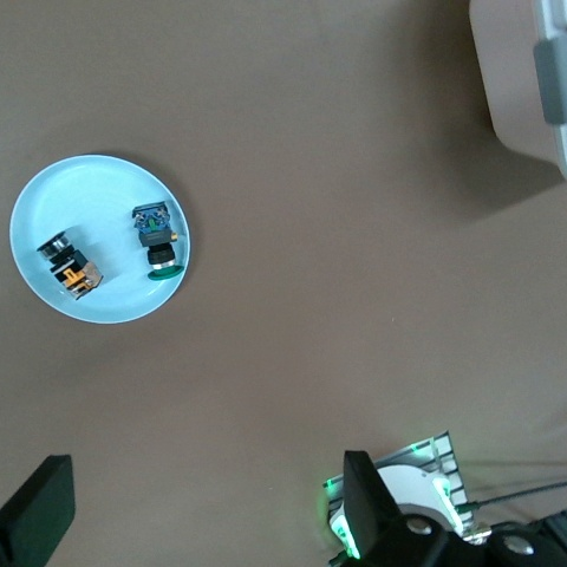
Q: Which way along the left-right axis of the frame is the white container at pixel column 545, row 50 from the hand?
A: right
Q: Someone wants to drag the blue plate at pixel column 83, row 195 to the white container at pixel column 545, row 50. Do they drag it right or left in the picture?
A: right
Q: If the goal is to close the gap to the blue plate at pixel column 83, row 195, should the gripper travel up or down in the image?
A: up
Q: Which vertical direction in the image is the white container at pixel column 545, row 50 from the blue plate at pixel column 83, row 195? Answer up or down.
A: up
